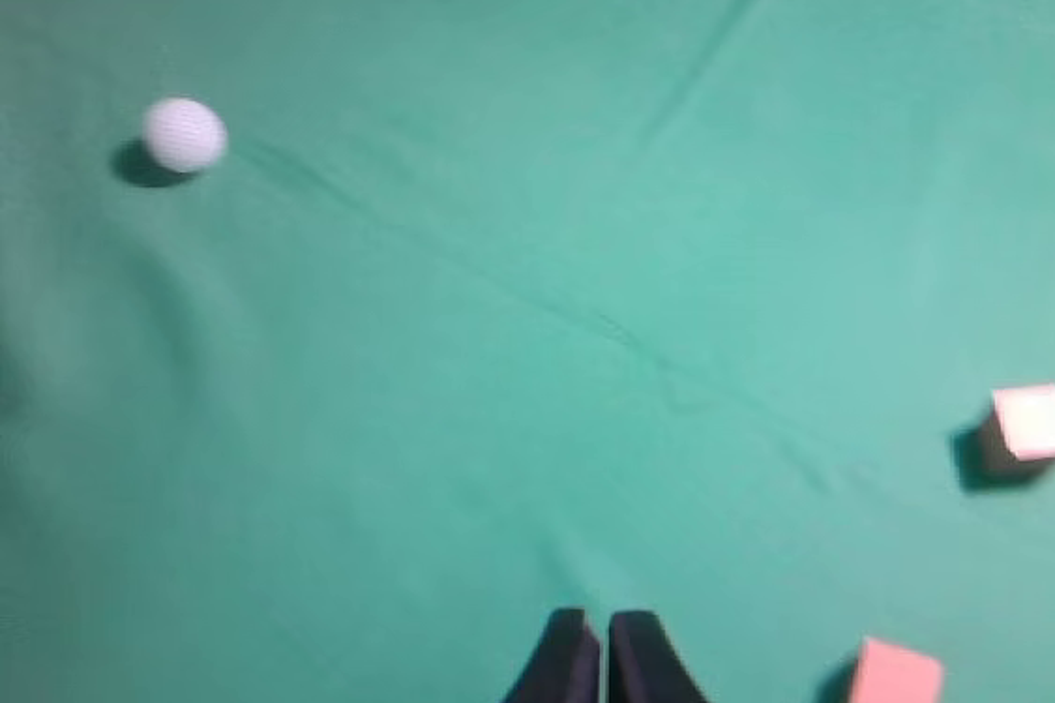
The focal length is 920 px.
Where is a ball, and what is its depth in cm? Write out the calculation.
Location: (184, 135)
Edge pixels: (157, 161), (209, 109)
Size in the image = √((209 - 157)² + (161 - 109)²) = 74 px
Real size ≈ 4.1 cm
Distance from the camera = focal length · real size / size in the image = 920 · 4.1 / 74 = 51.0 cm
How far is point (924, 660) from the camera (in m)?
0.382
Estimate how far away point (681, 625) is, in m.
0.423
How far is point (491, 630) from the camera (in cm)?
42.8
